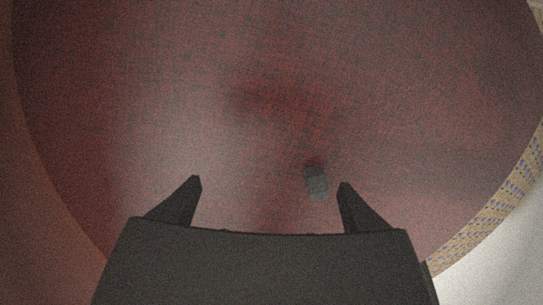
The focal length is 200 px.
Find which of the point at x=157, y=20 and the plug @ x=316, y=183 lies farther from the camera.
That's the plug @ x=316, y=183.
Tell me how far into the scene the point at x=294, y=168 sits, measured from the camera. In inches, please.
The camera is 6.8 inches from the point at x=294, y=168.
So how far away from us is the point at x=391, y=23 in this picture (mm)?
The point at x=391, y=23 sits about 99 millimetres away.
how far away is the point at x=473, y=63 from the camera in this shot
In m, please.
Estimated at 0.100 metres.
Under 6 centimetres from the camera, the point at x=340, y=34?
No
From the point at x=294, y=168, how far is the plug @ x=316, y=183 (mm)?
24 millimetres
